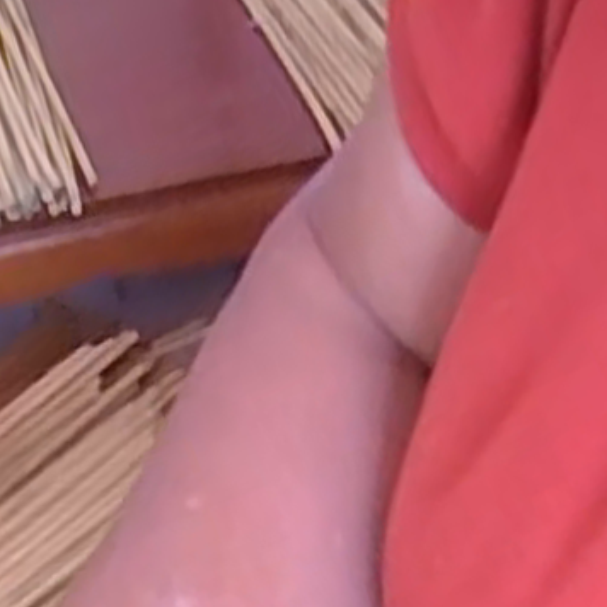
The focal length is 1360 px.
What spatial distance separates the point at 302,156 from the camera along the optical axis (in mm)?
1090

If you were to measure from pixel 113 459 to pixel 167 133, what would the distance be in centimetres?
26.7

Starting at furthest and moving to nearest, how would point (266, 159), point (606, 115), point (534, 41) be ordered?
1. point (266, 159)
2. point (534, 41)
3. point (606, 115)

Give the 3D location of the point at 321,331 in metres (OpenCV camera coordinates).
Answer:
(0.004, 0.007, 0.321)

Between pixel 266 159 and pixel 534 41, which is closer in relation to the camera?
pixel 534 41

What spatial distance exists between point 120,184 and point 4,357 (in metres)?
0.231

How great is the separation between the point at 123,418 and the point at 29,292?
12.9 cm

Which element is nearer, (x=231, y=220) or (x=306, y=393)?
(x=306, y=393)

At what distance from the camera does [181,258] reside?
3.587 ft

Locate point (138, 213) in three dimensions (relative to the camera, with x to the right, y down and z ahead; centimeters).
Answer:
(-12.7, -6.9, 104.2)

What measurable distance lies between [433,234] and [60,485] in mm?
732

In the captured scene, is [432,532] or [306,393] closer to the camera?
[432,532]

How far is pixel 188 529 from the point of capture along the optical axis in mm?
300

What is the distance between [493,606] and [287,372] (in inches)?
3.94

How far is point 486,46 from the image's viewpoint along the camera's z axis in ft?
0.833

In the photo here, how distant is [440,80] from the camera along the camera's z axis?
26.7 cm

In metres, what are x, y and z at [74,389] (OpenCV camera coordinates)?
(-0.178, 0.067, 1.046)

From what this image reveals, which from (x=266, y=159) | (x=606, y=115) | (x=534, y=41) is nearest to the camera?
(x=606, y=115)

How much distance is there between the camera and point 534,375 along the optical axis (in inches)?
9.15

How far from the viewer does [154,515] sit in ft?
0.998

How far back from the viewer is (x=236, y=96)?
3.861 ft

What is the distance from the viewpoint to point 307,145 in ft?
3.602

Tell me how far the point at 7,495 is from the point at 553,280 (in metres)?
0.791
